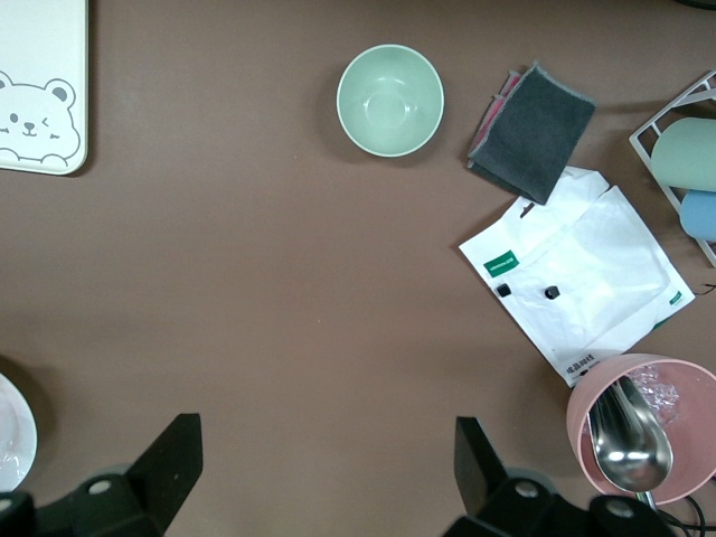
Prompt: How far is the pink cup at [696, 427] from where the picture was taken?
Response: About 0.574 meters.

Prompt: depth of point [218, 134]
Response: About 0.530 meters.

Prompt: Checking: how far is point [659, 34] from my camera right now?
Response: About 0.530 meters.

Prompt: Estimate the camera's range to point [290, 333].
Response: About 0.580 meters.

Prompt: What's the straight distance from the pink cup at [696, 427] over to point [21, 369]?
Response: About 0.905 meters.

